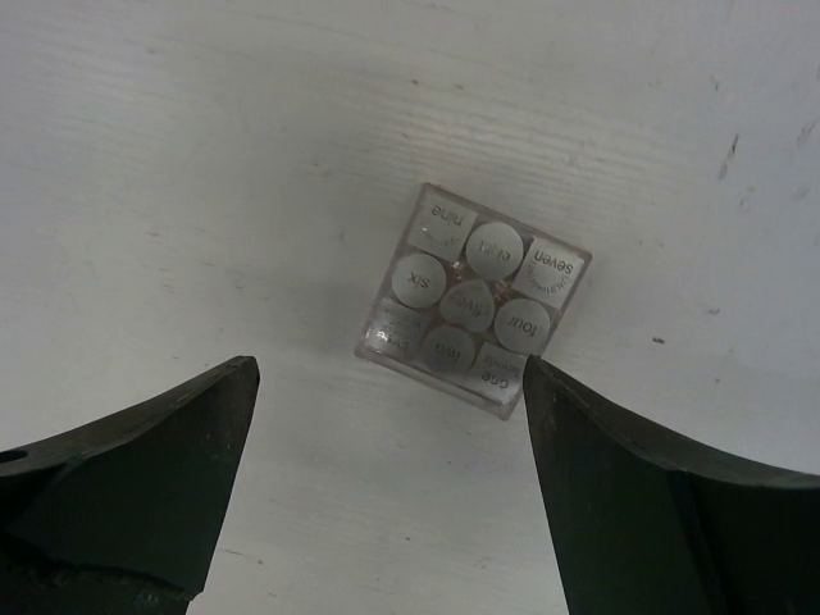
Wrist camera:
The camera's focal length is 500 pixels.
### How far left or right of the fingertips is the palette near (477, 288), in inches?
right by 1.2 in

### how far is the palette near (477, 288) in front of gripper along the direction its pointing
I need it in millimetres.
40 mm

